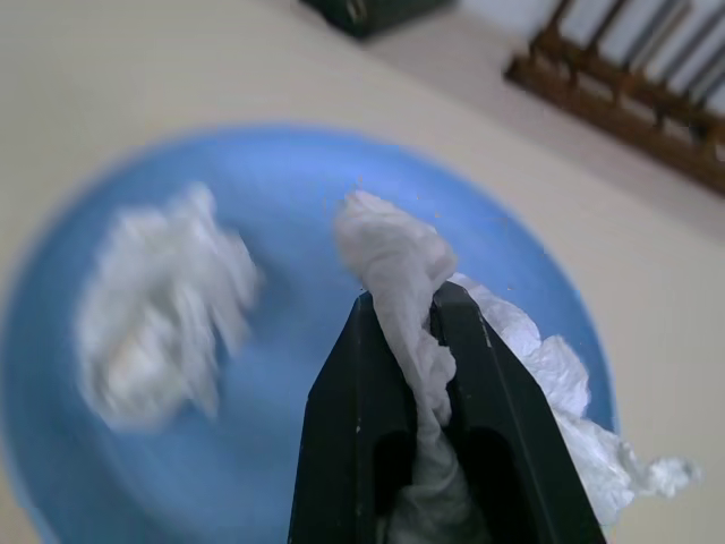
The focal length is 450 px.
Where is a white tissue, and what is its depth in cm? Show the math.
Location: (147, 299)
Endpoints: (90, 280), (241, 338)
Size in the image = √((241 - 90)² + (338 - 280)²) = 162 px
Physical size ≈ 5.1 cm
Depth = focal length · physical size / size in the image = 450 · 5.1 / 162 = 14.2 cm
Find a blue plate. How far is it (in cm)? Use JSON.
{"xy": [202, 481], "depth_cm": 12.5}
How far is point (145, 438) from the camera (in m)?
0.126
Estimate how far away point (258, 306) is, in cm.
16.8
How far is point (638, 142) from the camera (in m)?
0.373
